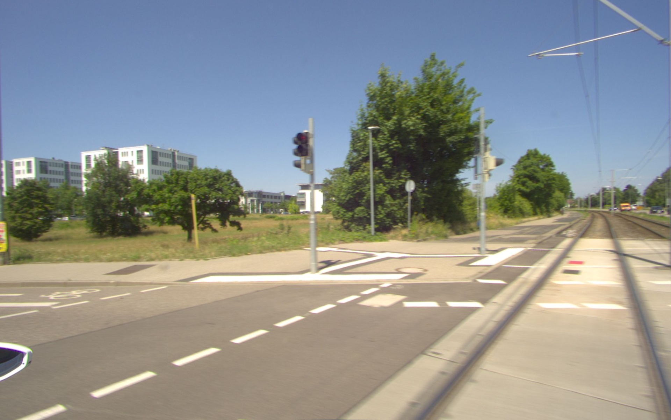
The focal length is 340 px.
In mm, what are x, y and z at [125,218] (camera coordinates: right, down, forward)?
(-34160, 372, 55622)

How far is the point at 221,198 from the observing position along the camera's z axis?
2917 cm

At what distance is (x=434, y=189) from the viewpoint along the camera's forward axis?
2247 cm

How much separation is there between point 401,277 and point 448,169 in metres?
16.1

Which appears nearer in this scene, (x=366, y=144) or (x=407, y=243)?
(x=407, y=243)

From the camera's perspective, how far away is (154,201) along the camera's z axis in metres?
29.6

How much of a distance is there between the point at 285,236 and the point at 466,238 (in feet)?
36.3

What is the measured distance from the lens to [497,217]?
32888mm

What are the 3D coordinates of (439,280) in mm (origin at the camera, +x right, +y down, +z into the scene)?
(2210, 1309, 7351)

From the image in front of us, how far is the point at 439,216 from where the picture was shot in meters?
24.2

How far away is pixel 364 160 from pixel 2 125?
14.5 metres

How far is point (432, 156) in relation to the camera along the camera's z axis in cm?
2106

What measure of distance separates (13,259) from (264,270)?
8203 mm

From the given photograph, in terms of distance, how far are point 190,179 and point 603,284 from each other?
2769 cm

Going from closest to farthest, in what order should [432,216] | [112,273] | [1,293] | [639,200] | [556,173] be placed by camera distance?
[1,293] < [112,273] < [432,216] < [556,173] < [639,200]

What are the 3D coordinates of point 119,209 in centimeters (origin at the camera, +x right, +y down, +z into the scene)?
(-3946, -114, 6261)

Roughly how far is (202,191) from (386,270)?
22.3 metres

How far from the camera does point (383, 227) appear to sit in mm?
18811

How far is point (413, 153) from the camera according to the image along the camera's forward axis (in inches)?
757

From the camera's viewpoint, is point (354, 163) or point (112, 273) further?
point (354, 163)

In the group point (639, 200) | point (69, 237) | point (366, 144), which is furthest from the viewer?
point (639, 200)

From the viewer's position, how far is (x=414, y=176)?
67.5 ft
